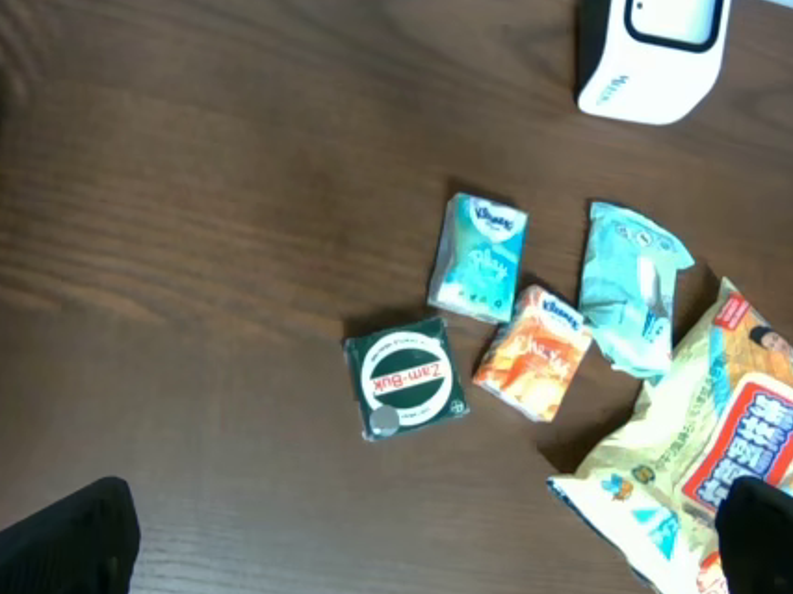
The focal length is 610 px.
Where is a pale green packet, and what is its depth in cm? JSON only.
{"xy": [637, 255], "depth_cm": 40.6}
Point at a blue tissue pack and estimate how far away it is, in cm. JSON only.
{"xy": [478, 260], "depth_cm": 37.6}
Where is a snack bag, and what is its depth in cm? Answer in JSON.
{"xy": [738, 418], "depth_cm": 36.6}
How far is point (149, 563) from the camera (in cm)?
33.5
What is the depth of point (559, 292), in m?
0.424
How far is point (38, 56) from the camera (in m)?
0.372
